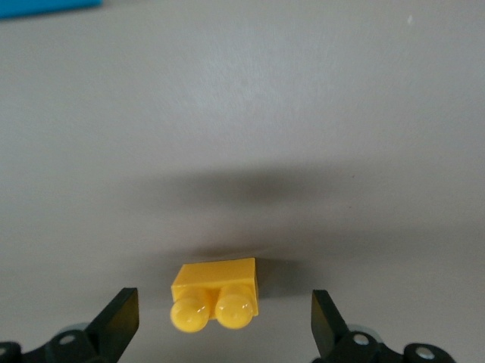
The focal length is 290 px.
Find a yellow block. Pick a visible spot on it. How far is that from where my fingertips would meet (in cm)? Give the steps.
Where the fingertips would meet: pixel (226, 295), depth ~ 16.4 cm
Yellow block: pixel (217, 290), depth ~ 22.2 cm
Ahead = object depth - fingertip depth = 22.2 - 16.4 = 5.8 cm
Right of the fingertips ~ -1.0 cm
Down from the fingertips ~ 1.8 cm
Straight-line distance = sqrt(ahead**2 + right**2 + down**2) = sqrt(5.8**2 + (-1.0)**2 + 1.8**2) = 6.2 cm
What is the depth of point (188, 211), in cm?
24.0
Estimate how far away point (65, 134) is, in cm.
23.0
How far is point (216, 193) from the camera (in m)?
0.237
